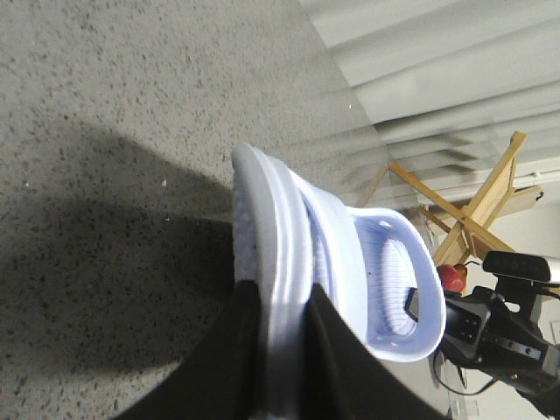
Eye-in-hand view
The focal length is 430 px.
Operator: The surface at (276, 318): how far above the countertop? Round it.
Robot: 4 inches
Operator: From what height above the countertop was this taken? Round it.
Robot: 6 inches
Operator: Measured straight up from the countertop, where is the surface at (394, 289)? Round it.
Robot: 4 inches
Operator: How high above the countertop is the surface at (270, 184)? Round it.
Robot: 4 inches
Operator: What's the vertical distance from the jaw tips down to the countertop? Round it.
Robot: 4 inches
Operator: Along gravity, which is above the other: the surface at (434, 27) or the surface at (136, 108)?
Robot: the surface at (434, 27)
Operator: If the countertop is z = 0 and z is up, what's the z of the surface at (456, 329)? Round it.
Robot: 5 inches
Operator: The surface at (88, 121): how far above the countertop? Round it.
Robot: 0 inches
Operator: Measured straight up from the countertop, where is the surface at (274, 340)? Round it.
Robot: 4 inches
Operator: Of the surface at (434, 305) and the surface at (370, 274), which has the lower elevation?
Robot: the surface at (370, 274)
